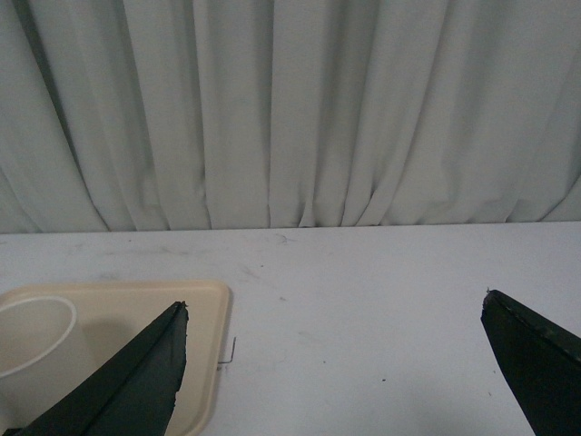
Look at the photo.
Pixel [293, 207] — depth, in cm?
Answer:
about 61.4 cm
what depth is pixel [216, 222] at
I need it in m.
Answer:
about 0.630 m
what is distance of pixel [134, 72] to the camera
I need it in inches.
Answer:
about 18.9 in
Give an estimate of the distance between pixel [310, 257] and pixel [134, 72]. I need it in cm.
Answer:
about 36.2 cm
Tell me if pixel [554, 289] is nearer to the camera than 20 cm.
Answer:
no
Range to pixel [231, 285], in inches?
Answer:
about 20.2 in
